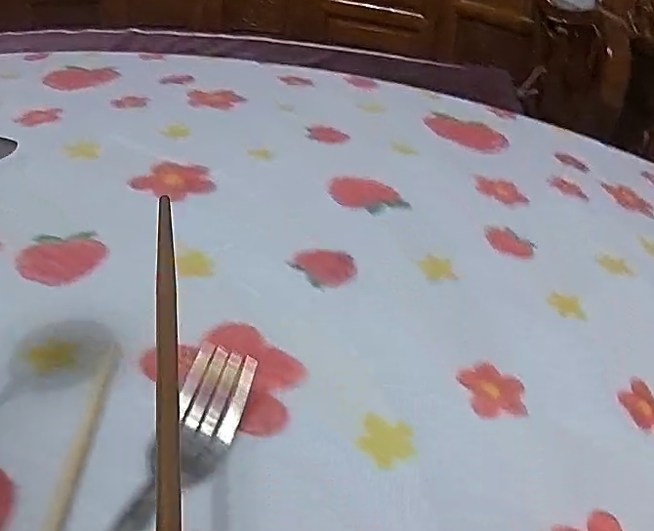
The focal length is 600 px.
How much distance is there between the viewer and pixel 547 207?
0.444 metres

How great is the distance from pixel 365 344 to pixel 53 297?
0.509ft

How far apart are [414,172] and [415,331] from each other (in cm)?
18.7

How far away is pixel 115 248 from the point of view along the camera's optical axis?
31.8cm

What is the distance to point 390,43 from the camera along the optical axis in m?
1.203

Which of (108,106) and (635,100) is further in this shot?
(635,100)

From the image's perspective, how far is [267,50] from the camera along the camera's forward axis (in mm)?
1112

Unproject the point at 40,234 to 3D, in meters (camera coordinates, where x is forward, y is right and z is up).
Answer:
(0.323, -0.164, 0.023)

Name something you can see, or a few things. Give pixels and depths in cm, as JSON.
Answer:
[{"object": "dark brown chopstick", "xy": [164, 355], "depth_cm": 14.9}, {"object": "light wooden chopstick", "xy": [74, 453], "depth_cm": 20.3}, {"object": "metal fork", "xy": [216, 394], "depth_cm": 22.8}]

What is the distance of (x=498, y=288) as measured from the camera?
339 mm

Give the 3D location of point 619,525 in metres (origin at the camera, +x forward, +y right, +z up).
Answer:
(0.217, 0.131, -0.097)

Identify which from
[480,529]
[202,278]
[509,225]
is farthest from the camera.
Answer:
[509,225]

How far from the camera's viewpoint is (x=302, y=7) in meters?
1.204

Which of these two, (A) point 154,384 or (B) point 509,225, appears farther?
(B) point 509,225

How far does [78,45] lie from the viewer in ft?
3.604

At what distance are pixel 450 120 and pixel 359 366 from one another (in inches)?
14.50

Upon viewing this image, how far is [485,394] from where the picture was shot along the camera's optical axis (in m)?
0.266

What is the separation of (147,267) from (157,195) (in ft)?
0.266
